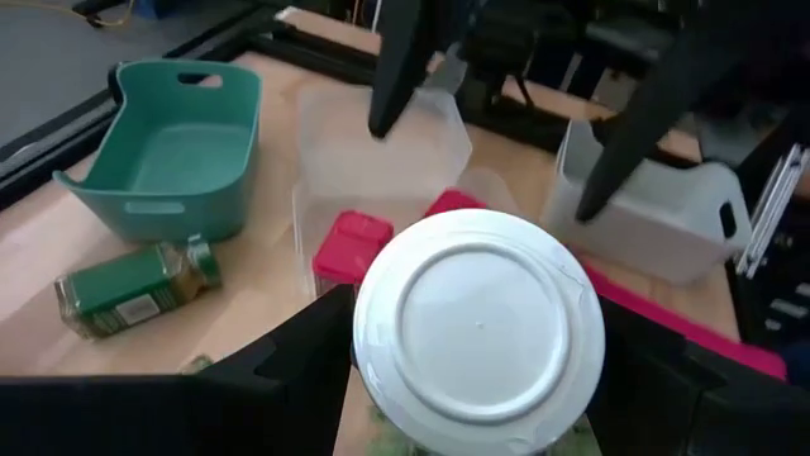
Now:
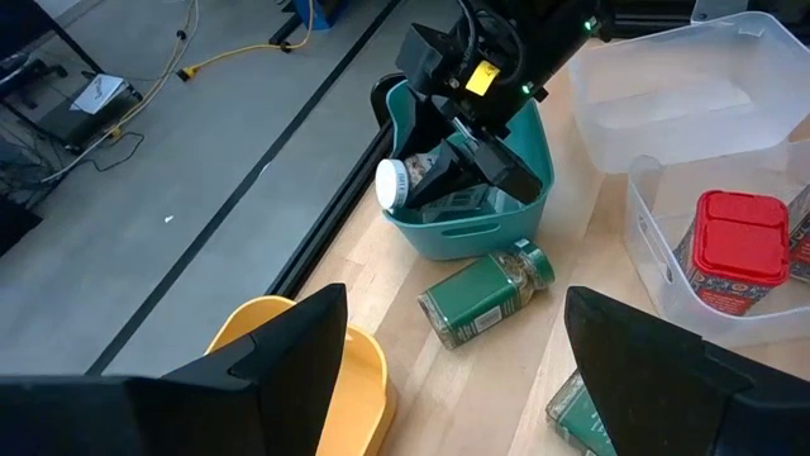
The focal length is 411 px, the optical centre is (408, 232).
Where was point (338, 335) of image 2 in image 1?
on the gripper
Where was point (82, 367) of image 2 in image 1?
out of view
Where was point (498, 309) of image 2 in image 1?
[148, 299]
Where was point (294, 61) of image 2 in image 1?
[101, 40]
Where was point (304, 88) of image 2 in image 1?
[108, 72]
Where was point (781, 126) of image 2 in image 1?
[450, 181]
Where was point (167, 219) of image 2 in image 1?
out of view
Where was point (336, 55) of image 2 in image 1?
[157, 48]
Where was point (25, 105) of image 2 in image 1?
out of view
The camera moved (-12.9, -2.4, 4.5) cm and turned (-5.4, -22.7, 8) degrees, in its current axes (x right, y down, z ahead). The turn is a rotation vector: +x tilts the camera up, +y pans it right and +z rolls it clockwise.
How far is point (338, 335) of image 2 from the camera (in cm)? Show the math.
Match in image 1: it moves with the camera, so can't triangulate
Depth by eye ≈ 9.6 cm
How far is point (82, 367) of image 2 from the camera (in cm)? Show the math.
Match in image 1: out of view, so can't triangulate
Depth by eye ≈ 158.0 cm
